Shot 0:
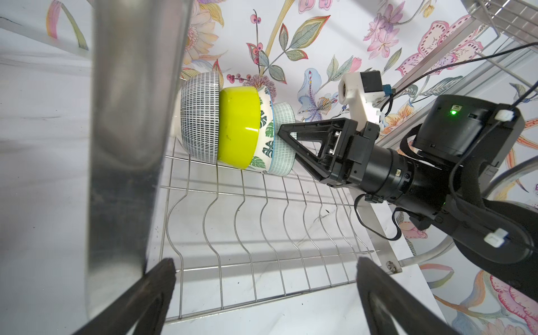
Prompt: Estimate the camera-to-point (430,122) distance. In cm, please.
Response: 20.2 cm.

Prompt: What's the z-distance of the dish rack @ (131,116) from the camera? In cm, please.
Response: 5.4 cm.

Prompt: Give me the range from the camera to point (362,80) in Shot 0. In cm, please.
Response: 23.6 cm.

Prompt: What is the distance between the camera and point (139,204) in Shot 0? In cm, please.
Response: 6.7 cm.

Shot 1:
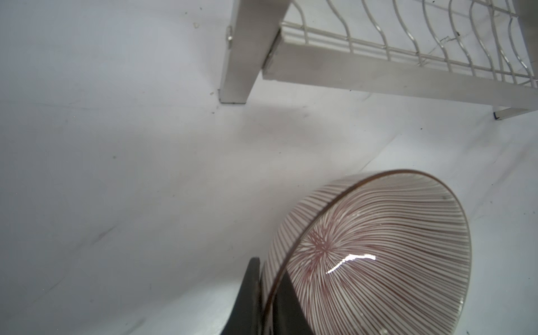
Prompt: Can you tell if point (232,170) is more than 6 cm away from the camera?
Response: Yes.

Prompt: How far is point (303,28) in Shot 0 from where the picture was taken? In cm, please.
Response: 37.0 cm.

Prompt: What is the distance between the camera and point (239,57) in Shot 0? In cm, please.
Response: 39.2 cm.

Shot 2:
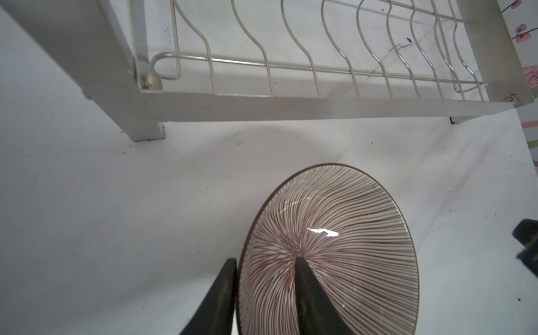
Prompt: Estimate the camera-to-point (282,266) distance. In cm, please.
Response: 12.6 cm.

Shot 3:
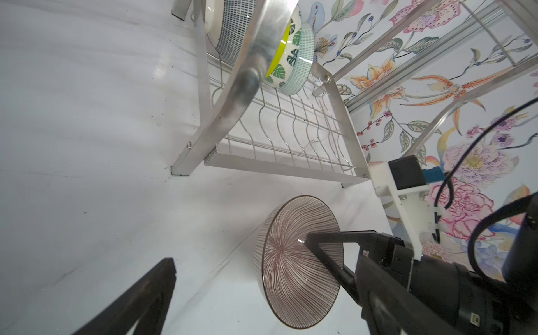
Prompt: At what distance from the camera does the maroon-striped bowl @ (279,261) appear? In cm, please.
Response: 21.4 cm.

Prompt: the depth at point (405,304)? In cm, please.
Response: 6.5 cm.

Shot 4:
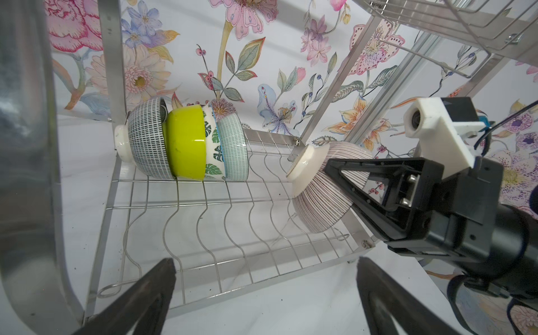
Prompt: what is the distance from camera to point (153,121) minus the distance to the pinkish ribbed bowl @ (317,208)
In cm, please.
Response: 3.8 cm.

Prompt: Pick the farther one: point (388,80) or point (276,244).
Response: Point (388,80).

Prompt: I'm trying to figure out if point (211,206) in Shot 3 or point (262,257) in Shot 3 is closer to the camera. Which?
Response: Point (262,257) in Shot 3.

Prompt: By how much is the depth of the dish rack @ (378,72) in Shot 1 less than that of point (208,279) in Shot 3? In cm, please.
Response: 8.4 cm.

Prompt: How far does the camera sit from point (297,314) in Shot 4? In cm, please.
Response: 26.0 cm.

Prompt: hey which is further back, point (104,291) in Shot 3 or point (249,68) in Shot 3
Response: Point (104,291) in Shot 3.

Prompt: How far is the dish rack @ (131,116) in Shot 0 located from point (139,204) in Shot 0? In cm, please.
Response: 3.0 cm.

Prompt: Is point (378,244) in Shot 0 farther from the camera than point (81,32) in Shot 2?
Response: Yes.

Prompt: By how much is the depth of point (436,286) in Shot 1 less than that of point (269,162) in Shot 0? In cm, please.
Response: 14.7 cm.

